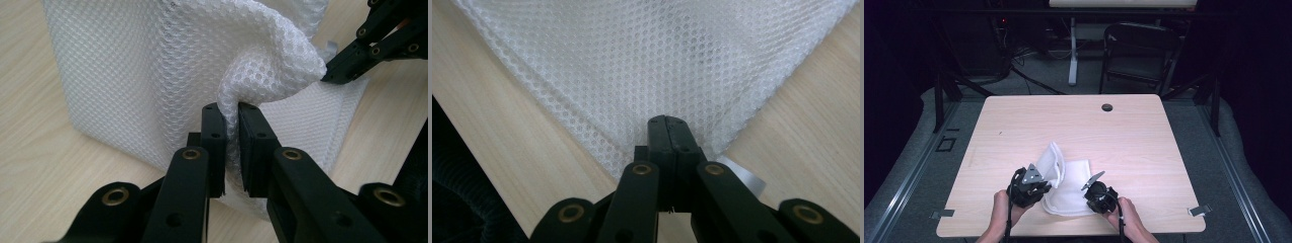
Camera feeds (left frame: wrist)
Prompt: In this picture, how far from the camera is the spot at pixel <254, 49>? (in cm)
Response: 9.5 cm

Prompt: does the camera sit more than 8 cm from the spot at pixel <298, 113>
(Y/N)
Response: Y

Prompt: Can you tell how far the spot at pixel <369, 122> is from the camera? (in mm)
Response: 194 mm

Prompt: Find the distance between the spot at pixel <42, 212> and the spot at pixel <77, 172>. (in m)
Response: 0.037 m

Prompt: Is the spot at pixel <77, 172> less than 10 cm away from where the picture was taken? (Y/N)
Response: N

